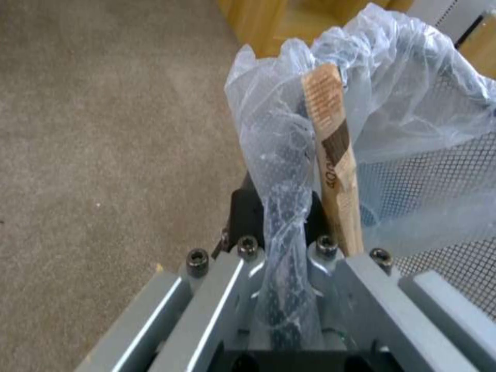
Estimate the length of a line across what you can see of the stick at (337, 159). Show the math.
Physical size ≈ 1.3 cm
Endpoints: (318, 163), (354, 157)
Size in the image = √((354 − 318)² + (163 − 157)²) = 36 px
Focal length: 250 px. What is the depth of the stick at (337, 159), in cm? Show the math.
Distance from the camera = focal length × physical size / size in the image = 250 × 1.3 / 36 = 9.0 cm
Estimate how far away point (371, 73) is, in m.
0.125
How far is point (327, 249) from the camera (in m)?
0.095
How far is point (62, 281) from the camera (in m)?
0.355
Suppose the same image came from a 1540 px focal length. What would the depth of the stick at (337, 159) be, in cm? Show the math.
Distance from the camera = focal length × physical size / size in the image = 1540 × 1.3 / 36 = 55.6 cm
